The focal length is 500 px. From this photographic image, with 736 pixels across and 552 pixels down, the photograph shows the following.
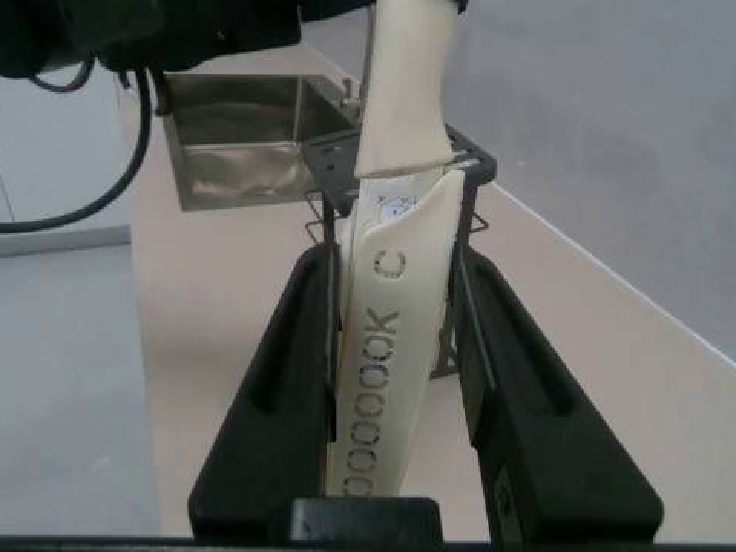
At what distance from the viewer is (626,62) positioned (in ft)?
2.02

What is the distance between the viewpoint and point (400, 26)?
0.361ft

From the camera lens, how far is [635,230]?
0.63m

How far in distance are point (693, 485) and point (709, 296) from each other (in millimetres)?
210

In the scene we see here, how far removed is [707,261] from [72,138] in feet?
5.79

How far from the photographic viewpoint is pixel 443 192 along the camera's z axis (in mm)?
112

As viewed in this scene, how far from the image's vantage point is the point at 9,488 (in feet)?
3.78

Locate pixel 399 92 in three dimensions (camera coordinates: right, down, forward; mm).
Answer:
(7, -41, 113)

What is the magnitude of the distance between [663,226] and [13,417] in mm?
1540

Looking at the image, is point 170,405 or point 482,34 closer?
point 170,405

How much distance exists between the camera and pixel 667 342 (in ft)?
1.99

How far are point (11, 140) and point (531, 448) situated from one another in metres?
1.94

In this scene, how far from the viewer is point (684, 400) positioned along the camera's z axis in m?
0.54

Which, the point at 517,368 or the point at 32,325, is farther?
the point at 32,325

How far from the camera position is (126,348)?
152.6 cm

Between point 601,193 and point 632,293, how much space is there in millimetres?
141

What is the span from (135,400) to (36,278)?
78.8 centimetres

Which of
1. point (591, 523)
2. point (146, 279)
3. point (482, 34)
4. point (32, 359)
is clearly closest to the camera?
point (591, 523)

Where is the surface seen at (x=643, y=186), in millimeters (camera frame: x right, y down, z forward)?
(334, -109, 617)

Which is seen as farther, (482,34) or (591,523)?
(482,34)

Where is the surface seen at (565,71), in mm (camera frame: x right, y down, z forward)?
(273, -285, 702)

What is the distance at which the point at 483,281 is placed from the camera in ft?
0.37

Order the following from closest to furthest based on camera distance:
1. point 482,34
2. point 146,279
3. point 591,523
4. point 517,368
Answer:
1. point 591,523
2. point 517,368
3. point 146,279
4. point 482,34
